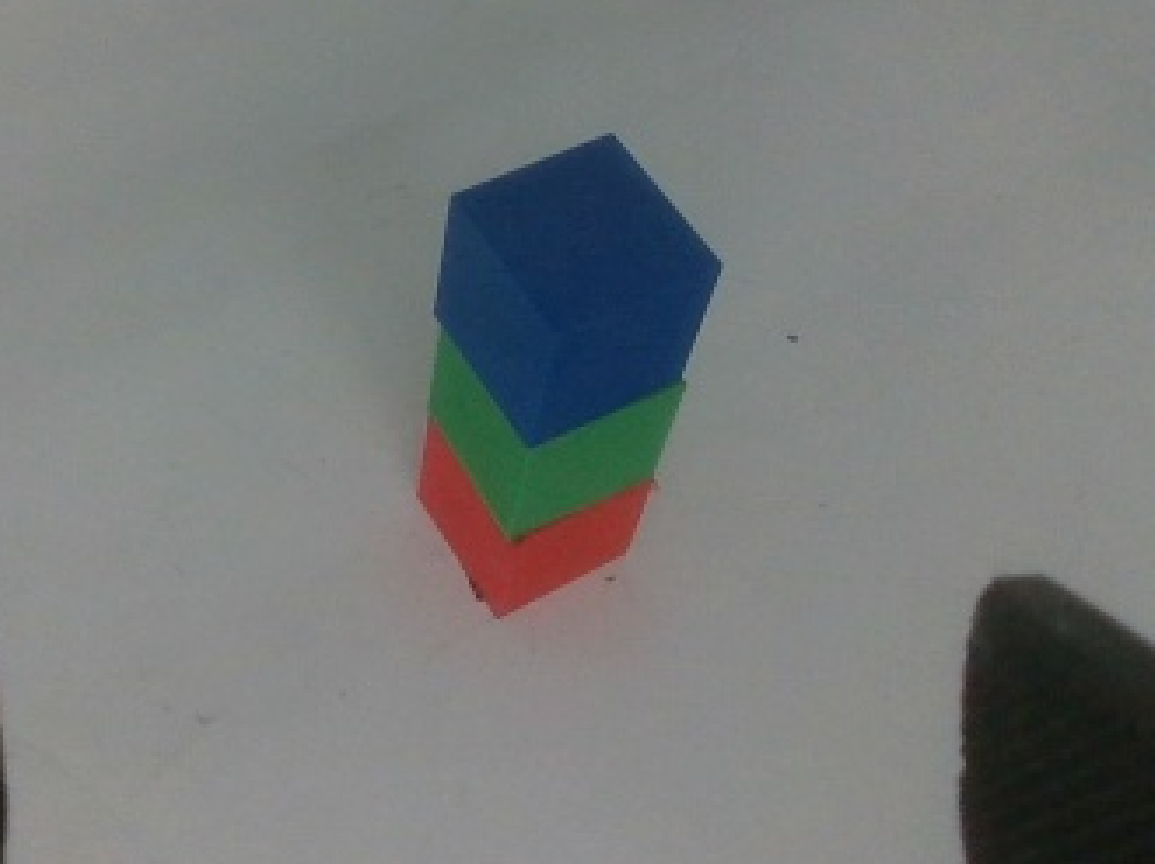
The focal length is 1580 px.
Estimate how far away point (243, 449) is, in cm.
51.7
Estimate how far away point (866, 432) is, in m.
0.535
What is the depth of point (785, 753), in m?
0.467
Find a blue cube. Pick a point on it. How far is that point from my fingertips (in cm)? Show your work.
Where the fingertips would meet: at (494, 692), depth ≈ 11.9 cm
Blue cube: at (579, 264), depth ≈ 38.7 cm
Forward = object depth - fingertip depth = 38.7 - 11.9 = 26.8 cm
Right of the fingertips ≈ 2.9 cm
Down from the fingertips ≈ -4.0 cm
Straight-line distance = sqrt(forward^2 + right^2 + down^2) = sqrt(26.8^2 + 2.9^2 + (-4.0)^2) = 27.3 cm
